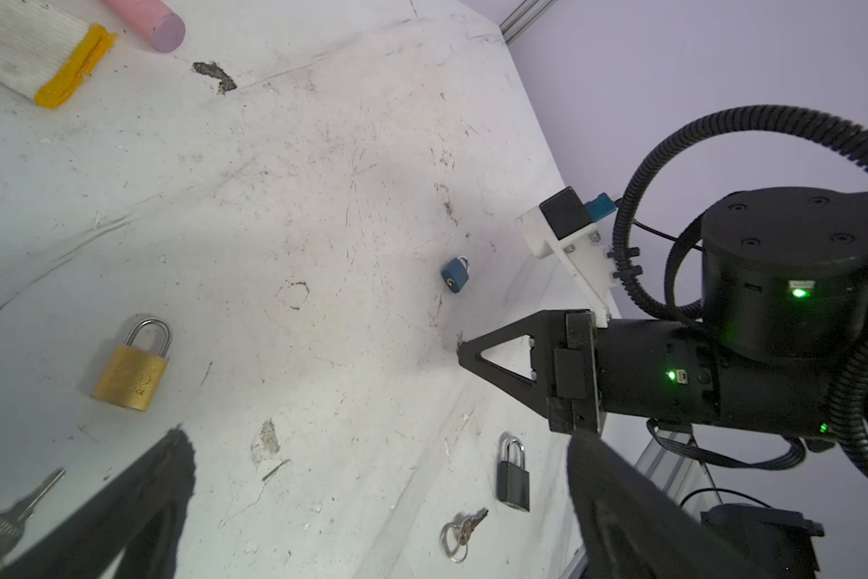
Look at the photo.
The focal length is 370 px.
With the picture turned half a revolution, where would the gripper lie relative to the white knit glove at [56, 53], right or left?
left

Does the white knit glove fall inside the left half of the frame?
yes

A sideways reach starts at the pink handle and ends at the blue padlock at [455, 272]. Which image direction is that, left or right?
right

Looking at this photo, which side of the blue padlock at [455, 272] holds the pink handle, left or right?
left

